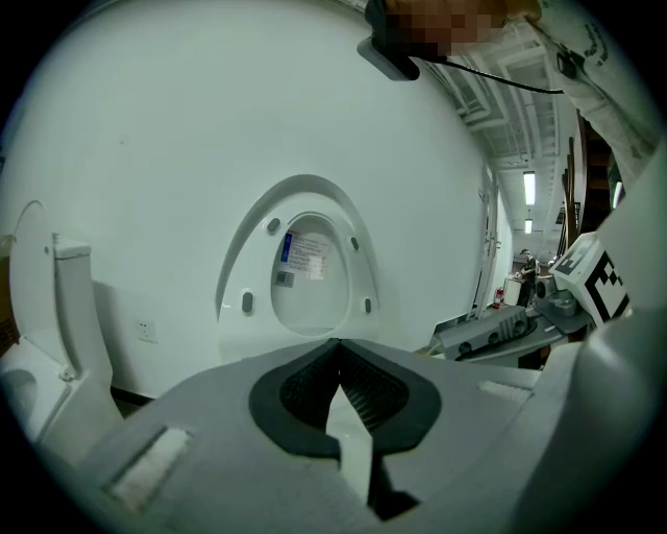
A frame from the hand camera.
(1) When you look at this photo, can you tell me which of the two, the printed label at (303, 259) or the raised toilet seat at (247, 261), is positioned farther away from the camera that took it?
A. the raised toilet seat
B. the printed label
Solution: B.
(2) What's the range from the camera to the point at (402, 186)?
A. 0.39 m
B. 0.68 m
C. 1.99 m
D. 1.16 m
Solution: B.
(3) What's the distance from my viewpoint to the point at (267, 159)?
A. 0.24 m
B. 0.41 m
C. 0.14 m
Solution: B.
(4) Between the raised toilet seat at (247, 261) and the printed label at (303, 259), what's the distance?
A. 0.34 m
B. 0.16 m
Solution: B.
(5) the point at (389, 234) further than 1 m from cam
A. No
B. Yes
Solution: A.
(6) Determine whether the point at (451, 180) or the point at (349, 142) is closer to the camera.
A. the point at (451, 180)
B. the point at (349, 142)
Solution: B.
